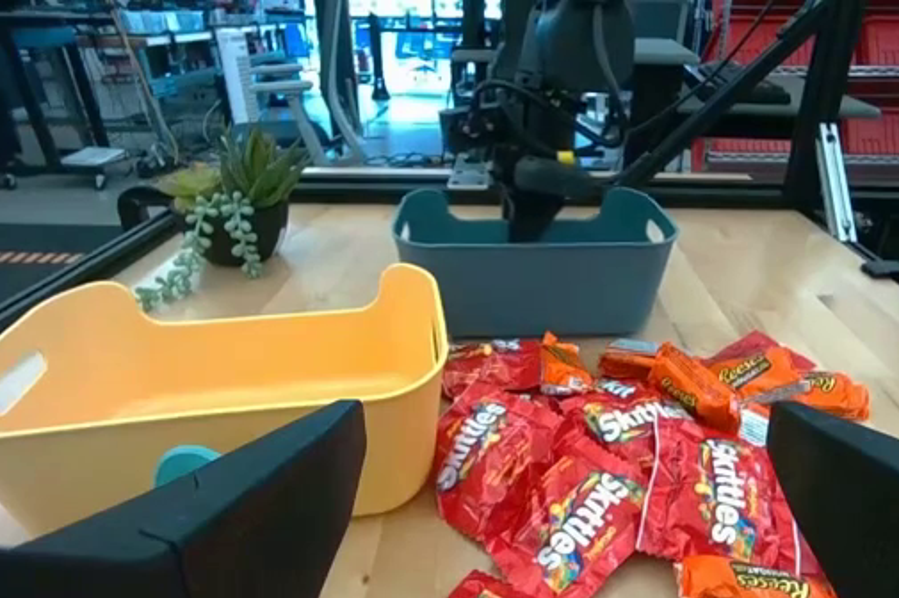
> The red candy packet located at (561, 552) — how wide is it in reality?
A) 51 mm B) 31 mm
A) 51 mm
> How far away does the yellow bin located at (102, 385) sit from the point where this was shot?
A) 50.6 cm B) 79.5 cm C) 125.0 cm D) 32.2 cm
D) 32.2 cm
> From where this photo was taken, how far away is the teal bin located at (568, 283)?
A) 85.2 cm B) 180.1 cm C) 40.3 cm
C) 40.3 cm
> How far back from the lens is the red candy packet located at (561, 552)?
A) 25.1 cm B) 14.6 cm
A) 25.1 cm
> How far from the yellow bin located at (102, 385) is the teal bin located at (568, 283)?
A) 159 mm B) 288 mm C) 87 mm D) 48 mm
B) 288 mm
